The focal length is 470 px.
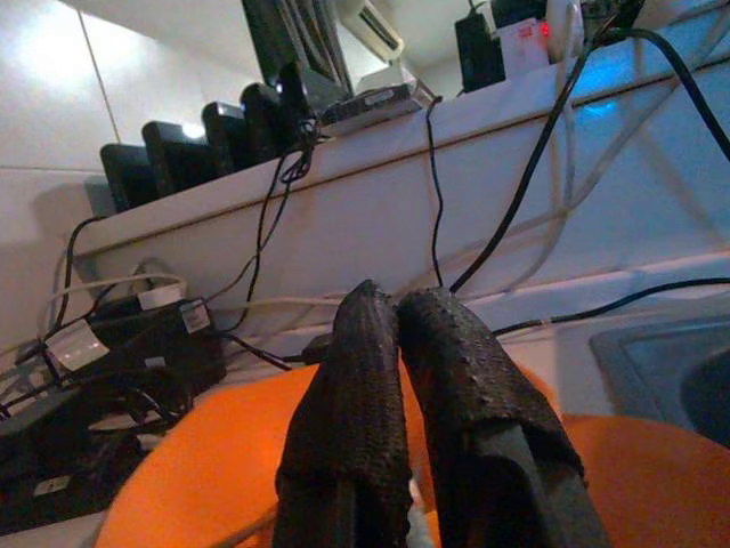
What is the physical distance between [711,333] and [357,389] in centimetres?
40.6

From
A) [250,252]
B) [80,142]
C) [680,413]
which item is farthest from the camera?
[80,142]

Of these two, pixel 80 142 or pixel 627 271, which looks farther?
pixel 80 142

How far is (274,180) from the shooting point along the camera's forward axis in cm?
52.4

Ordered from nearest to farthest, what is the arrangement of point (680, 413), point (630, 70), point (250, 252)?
point (680, 413) → point (630, 70) → point (250, 252)

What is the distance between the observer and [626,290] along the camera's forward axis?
0.442 metres

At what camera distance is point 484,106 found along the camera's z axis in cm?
43.7

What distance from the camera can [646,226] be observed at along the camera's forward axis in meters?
0.430

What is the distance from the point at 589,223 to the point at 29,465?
0.507 m

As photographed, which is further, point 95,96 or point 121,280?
point 95,96

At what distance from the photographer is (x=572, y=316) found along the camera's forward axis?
453 mm

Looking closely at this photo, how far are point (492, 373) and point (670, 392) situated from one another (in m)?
0.302

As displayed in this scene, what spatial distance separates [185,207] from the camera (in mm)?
584

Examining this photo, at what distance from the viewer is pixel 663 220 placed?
1.389ft

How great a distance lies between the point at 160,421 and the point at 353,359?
423 mm

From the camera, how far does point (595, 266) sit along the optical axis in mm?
456

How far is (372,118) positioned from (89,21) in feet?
2.211

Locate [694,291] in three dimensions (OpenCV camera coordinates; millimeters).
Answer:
(305, 14, 421)

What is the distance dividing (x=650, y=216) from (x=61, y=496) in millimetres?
542

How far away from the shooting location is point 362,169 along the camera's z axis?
49.8 cm

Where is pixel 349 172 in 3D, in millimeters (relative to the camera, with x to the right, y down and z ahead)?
(-17, -113, 503)

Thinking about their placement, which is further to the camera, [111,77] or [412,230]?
[111,77]

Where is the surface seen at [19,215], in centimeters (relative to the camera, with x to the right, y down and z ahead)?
(-47.0, -8.3, 62.1)
